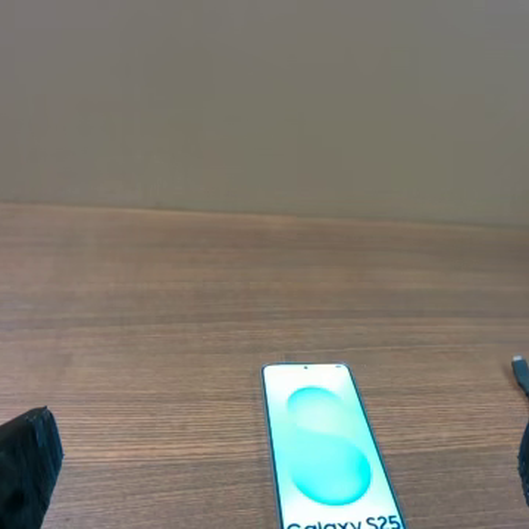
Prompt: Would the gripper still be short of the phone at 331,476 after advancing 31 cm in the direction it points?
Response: Nope

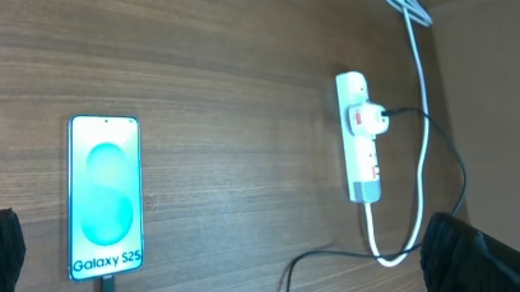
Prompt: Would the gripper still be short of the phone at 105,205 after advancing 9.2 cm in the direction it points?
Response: Yep

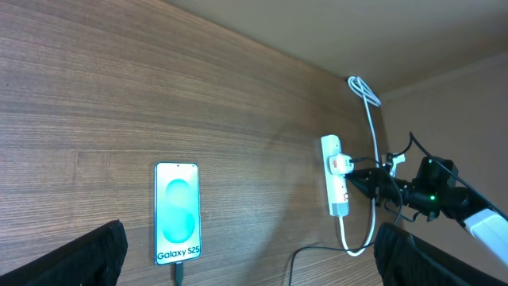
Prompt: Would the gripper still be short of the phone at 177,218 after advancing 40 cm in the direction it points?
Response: Nope

